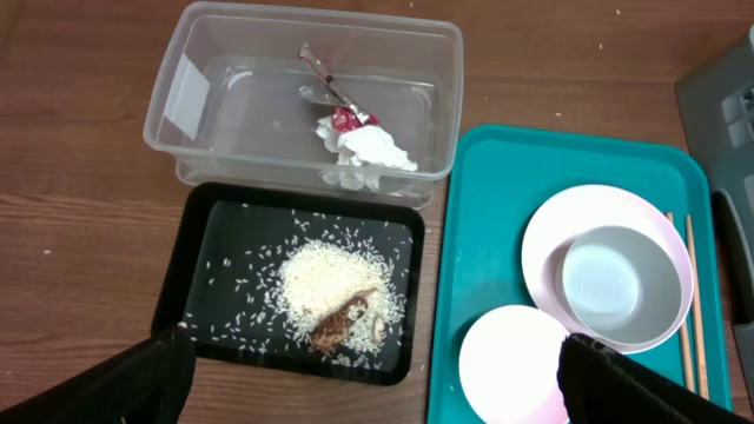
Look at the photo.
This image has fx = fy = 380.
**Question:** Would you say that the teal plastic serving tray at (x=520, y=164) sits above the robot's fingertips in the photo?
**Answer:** Yes.

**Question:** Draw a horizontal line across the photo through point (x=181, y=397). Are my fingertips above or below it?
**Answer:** Above.

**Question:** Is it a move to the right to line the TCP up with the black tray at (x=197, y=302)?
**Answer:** No.

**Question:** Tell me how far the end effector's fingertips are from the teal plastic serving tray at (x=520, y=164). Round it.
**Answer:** 0.43 meters.

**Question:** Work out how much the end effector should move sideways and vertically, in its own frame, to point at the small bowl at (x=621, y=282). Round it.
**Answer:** Right: 0.27 meters, down: 0.18 meters.

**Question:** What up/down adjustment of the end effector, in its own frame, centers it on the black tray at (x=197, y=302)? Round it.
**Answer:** Down: 0.21 meters.

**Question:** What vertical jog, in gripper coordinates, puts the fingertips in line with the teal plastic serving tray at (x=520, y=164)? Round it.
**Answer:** Down: 0.08 meters.

